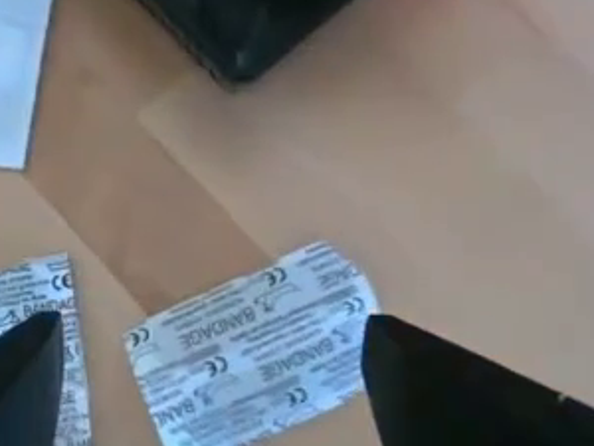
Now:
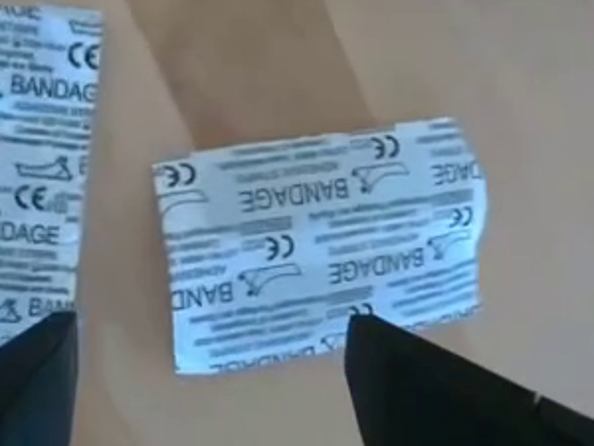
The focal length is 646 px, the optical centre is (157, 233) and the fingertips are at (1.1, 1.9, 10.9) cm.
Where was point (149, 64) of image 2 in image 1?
[105, 273]
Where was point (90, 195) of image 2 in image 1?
[87, 366]
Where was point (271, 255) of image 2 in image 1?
[212, 373]
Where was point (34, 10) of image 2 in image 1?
[26, 265]
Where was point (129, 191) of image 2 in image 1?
[111, 357]
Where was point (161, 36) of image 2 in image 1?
[108, 254]
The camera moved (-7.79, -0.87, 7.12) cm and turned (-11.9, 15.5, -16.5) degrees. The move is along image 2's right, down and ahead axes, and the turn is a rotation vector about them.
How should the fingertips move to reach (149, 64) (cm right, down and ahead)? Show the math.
Match in image 1: (105, 273)
Lens distortion: small
Corrected for the turn = (105, 273) rotated by (11.9, -15.5, 16.5) degrees = (-69, 93)
Shift in x = -69 - 149 = -218 px
Pixels from centre = -69 - 157 = -226 px
Depth = (focal length * move right - pixels from centre * move ahead) / shift = (646 * (-7.79) - (-226) * 7.12) / (-218) = (-5032.34 - (-1609.12)) / (-218) = -3423.22 / (-218) = 15.7 cm
Right of the camera = (x - centre x) * depth / focal length = (149 - 157) * 15.7 / 646 = -0.2 cm
Down from the camera = (y - centre y) * depth / focal length = (64 - 233) * 15.7 / 646 = -4.1 cm
Offset = (right, down, depth) - fingertips = (-0.2, -4.1, 15.7) - (1.1, 1.9, 10.9) = (-1.3, -6.0, 4.8) cm
Between the fingers? no
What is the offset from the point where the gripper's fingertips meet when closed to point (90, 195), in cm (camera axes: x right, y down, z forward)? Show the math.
Match in image 1: (87, 366)
Lens distortion: small
Corrected for the turn = (87, 366) rotated by (11.9, -15.5, 16.5) degrees = (-113, 183)
Shift in x = -113 - 90 = -203 px
Pixels from centre = -113 - 157 = -270 px
Depth = (focal length * move right - pixels from centre * move ahead) / shift = (646 * (-7.79) - (-270) * 7.12) / (-203) = (-5032.34 - (-1922.4)) / (-203) = -3109.94 / (-203) = 15.3 cm
Right of the camera = (x - centre x) * depth / focal length = (90 - 157) * 15.3 / 646 = -1.6 cm
Down from the camera = (y - centre y) * depth / focal length = (195 - 233) * 15.3 / 646 = -0.9 cm
Offset = (right, down, depth) - fingertips = (-1.6, -0.9, 15.3) - (1.1, 1.9, 10.9) = (-2.7, -2.8, 4.4) cm
Between the fingers? no
